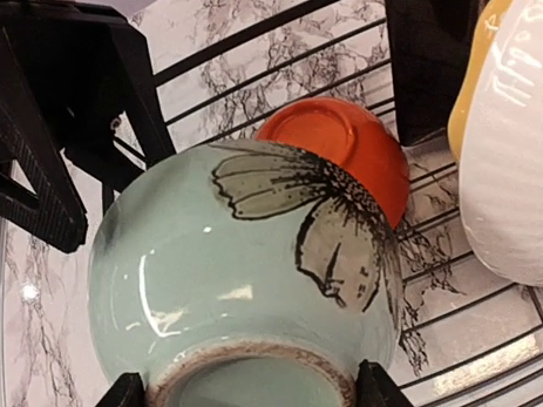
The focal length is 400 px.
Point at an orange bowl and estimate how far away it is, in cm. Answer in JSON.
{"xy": [332, 128], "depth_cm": 22.9}
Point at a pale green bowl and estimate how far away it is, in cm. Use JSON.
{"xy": [245, 278], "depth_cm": 9.0}
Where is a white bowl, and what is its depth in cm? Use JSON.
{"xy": [541, 165], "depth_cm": 11.6}
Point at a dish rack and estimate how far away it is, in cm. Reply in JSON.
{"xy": [483, 395], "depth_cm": 18.6}
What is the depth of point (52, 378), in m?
0.32
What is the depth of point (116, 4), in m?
0.59
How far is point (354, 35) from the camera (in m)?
0.35
